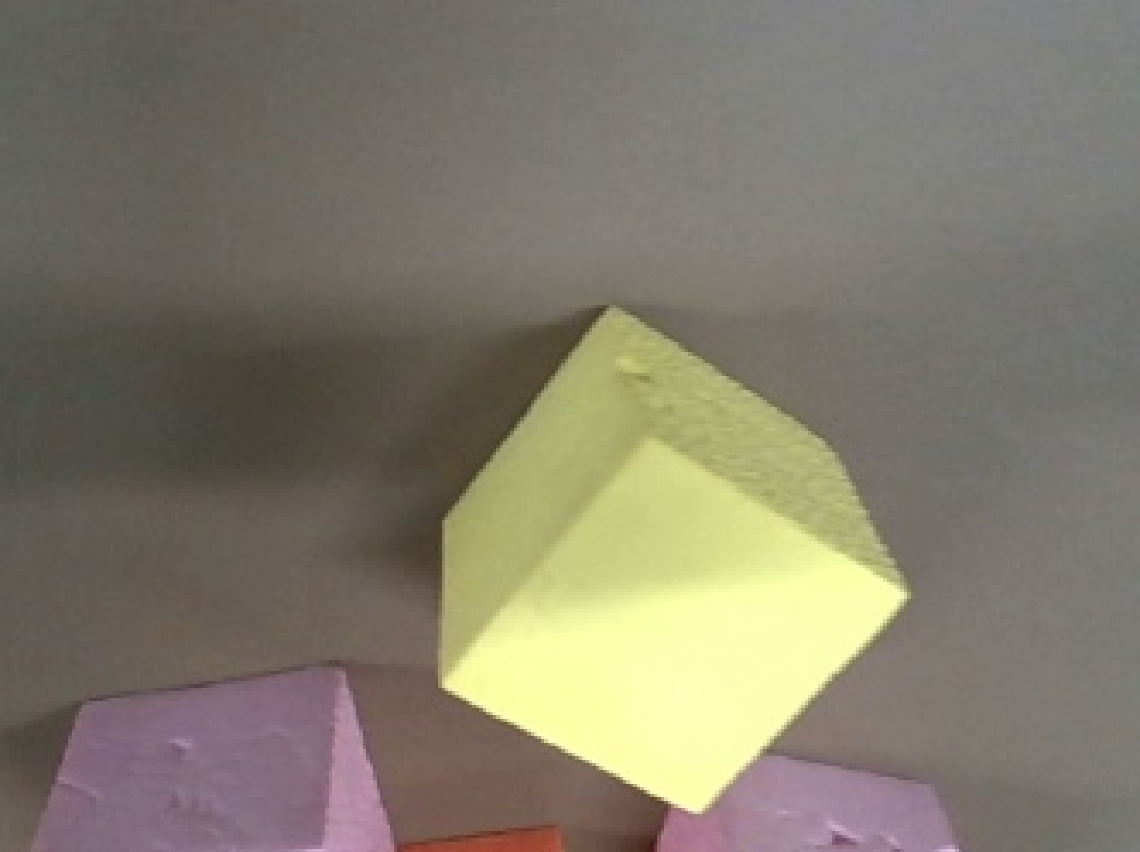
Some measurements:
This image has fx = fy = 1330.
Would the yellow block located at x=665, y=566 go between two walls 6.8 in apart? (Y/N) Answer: Y
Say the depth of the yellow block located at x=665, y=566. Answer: ~9.0 in
